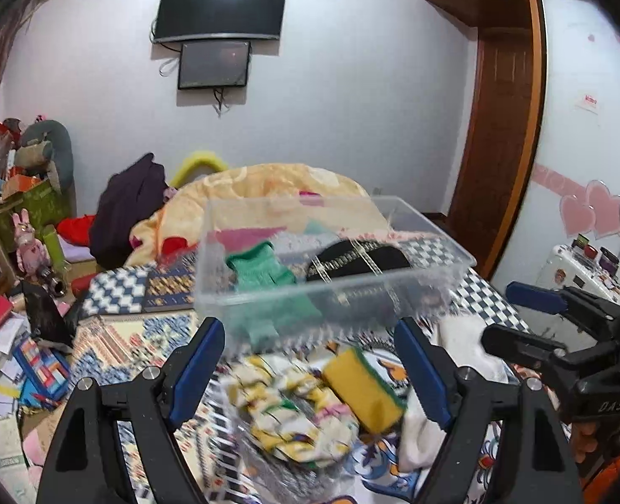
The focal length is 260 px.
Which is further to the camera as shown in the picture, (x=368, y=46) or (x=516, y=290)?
(x=368, y=46)

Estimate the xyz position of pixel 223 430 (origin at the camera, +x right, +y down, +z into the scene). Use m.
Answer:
(-0.062, 0.128, 0.144)

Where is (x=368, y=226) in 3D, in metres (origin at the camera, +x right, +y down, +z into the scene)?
(0.083, -0.037, 0.361)

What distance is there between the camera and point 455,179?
214.0cm

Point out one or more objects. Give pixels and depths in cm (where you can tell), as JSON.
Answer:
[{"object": "clear plastic box", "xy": [435, 250]}, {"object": "green sock", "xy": [264, 270], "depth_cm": 25.4}, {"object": "yellow quilt", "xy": [276, 187], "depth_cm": 81.1}, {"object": "yellow sponge", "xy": [363, 393], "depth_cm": 15.0}, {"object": "white case", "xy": [578, 270]}]

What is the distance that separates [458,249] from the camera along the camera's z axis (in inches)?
9.57

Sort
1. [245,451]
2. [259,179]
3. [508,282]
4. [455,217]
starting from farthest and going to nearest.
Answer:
1. [455,217]
2. [508,282]
3. [259,179]
4. [245,451]

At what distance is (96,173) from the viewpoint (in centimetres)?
115.0

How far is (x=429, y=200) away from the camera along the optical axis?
224.1cm

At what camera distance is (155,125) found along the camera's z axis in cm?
118.3

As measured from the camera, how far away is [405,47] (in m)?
1.367

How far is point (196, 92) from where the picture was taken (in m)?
1.177

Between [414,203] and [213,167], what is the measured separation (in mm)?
1735

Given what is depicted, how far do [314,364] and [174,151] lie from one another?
5.073ft

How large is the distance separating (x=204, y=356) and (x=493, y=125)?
2433mm

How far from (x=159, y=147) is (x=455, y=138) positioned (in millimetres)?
2395

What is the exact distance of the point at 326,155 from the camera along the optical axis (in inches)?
66.06

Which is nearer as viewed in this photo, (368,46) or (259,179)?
(259,179)
